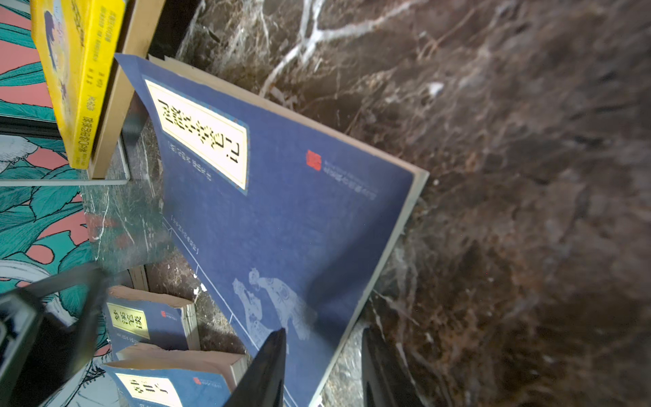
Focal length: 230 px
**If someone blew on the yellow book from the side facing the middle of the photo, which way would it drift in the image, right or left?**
Left

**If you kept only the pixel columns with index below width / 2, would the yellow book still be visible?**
Yes

